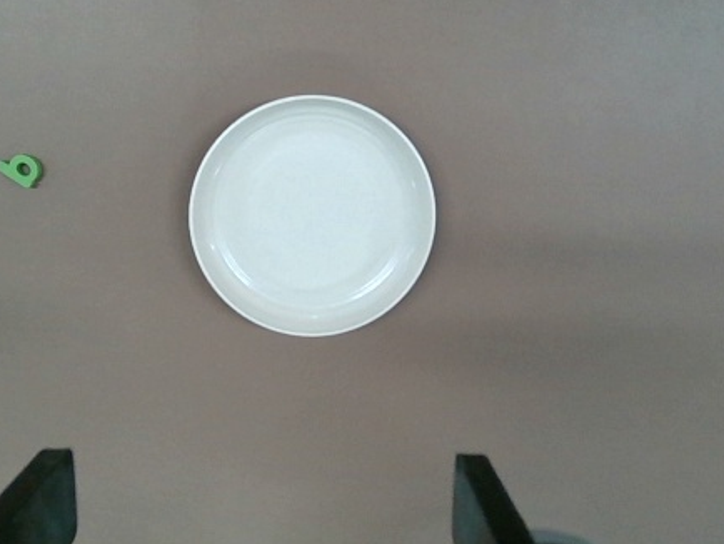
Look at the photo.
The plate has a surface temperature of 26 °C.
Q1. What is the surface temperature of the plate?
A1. 26 °C

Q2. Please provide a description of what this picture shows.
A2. The picture shows a round white plate on a plain brownish-grey surface, with a green letter-shaped piece at the left edge and two dark gripper fingers at the bottom.

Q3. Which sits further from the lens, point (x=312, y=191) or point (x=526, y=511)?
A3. That's point (x=526, y=511).

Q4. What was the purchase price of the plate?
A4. The photo cannot show that.

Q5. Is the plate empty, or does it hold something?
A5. It is empty.

